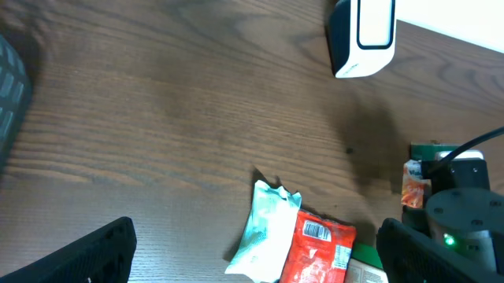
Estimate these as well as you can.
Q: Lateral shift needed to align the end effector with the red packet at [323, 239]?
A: 0.099 m to the right
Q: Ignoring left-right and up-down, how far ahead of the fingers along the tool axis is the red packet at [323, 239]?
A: approximately 0.194 m
